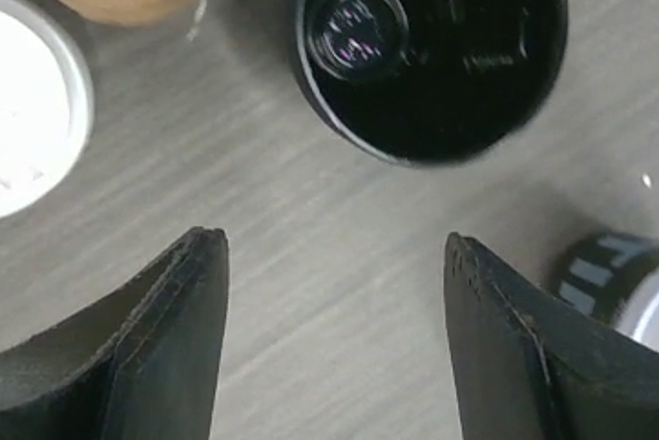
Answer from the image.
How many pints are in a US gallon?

Eight pints

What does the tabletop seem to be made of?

It seems to be made of wood or a wood-look laminate.

Is the pointing axis of your fingers within 50 mm of the spot @ (x=431, y=17)?

no

fingertips to the spot @ (x=431, y=17), forward component along the approach axis only? Use millimetres. Just the number.

155

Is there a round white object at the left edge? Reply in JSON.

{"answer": "yes"}

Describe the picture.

Two dark gripper fingers reach over a grey, wood-grained surface with a black round container, a white round object and other partly visible items around the edges.

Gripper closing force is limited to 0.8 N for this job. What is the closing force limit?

The closing force limit is 0.8 N.

